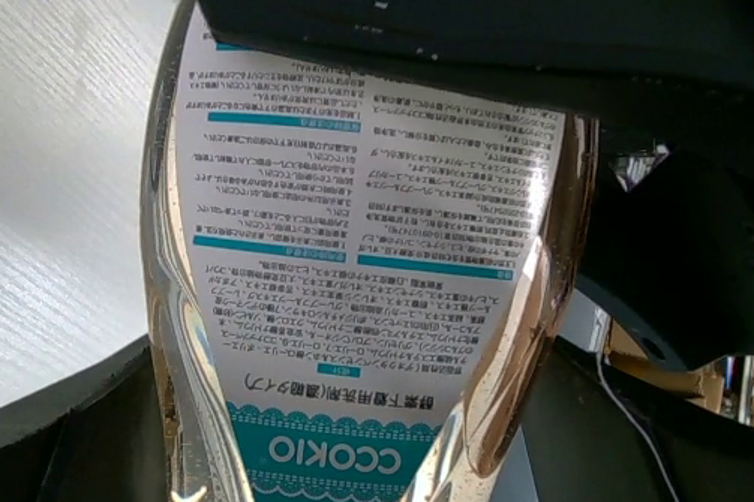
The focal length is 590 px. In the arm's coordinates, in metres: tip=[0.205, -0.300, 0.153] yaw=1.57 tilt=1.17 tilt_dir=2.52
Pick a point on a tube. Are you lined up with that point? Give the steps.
Tube: pixel (363, 261)
Spot straight below the gripper: (74, 291)
Gap right in the picture ≈ -0.048 m (as if seen from straight overhead; perspective puts the point's pixel right of the landing spot)
Gap up in the picture ≈ 0.019 m
Picture right, in the arm's axes = (cos(yaw), sin(yaw)) = (cos(1.57), sin(1.57)) = (0.001, 1.000)
Picture up, in the arm's axes = (-sin(yaw), cos(yaw)) = (-1.000, 0.001)
Move = gap right × picture right + gap up × picture up = -0.048 × (0.001, 1.000) + 0.019 × (-1.000, 0.001) = (-0.019, -0.048) m
Goal = tip + move = (0.205, -0.300) + (-0.019, -0.048) = (0.186, -0.348) m
Length of the move = √((-0.019)² + (-0.048)²) = 0.052 m
Lined up (within 0.02 m)? 0.052 ≥ 0.02, so no
